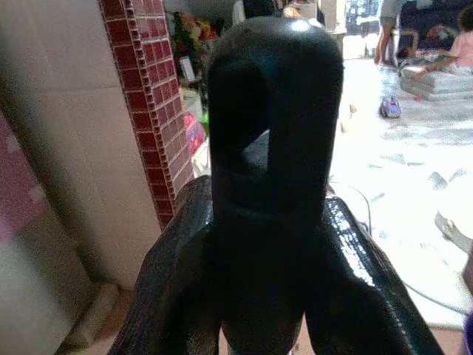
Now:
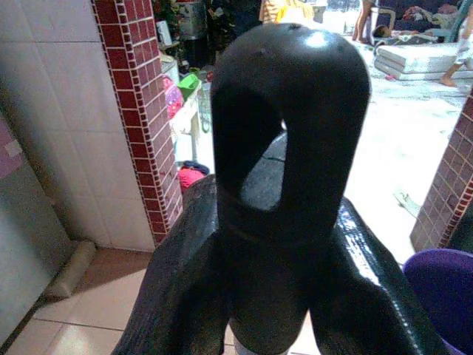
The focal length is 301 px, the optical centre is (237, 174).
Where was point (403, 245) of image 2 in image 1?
[454, 286]
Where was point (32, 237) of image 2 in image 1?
[54, 284]
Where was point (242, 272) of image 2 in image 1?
on the gripper
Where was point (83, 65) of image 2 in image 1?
[104, 109]
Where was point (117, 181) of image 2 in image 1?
[139, 222]
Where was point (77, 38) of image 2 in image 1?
[98, 85]
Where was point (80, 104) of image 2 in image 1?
[101, 147]
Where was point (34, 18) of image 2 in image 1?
[59, 68]
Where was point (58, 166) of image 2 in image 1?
[82, 208]
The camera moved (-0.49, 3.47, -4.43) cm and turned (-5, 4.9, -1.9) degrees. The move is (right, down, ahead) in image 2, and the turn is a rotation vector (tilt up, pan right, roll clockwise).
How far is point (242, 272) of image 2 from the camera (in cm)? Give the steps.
Match in image 1: it moves with the camera, so can't triangulate
Depth by eye ≈ 6.4 cm
